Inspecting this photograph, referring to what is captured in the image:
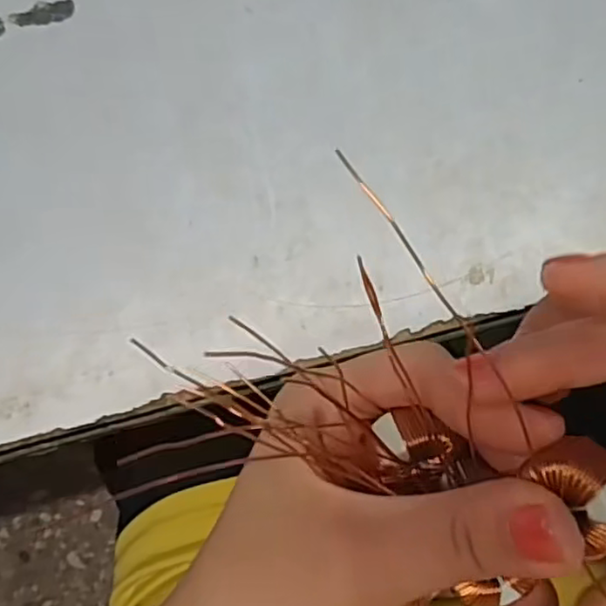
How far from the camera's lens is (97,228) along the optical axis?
241 millimetres

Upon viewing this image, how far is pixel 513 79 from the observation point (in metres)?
0.226

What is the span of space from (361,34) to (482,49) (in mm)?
46

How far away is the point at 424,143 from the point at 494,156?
27 mm

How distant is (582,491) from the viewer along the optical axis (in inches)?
5.01

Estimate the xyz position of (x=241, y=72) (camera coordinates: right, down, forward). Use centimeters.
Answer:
(-2.1, -8.6, 24.0)

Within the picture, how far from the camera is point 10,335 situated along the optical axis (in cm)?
23.8

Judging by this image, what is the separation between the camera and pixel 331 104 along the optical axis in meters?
0.235

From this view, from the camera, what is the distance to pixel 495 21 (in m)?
0.229

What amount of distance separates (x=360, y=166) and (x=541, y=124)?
0.070 meters

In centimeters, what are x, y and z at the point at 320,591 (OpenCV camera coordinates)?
(0.5, 6.4, 14.7)

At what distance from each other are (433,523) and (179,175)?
15.5cm

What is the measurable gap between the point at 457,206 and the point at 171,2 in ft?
0.430

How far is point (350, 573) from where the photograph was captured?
14.4cm

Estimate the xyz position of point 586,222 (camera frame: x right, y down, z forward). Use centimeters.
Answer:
(10.4, -3.0, 21.8)

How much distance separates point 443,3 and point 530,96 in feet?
0.160

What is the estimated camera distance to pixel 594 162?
21.9cm

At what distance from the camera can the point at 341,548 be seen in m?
0.146
